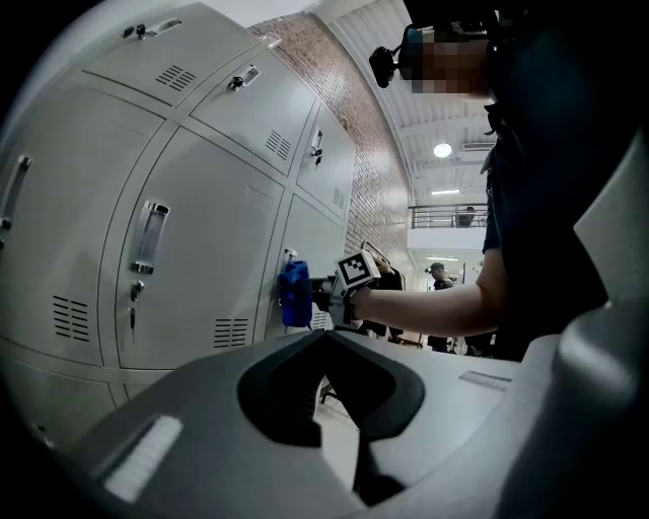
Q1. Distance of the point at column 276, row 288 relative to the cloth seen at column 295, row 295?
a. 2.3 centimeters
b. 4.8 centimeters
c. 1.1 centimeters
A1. b.

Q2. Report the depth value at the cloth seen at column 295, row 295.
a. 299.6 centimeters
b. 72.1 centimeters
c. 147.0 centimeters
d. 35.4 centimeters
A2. d.

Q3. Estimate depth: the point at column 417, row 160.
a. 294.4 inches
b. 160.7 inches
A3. b.

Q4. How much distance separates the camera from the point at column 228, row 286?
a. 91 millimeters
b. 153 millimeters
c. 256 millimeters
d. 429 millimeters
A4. c.

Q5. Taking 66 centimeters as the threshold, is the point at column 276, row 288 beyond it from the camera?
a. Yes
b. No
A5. b.

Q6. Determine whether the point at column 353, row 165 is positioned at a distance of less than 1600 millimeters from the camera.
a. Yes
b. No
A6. a.

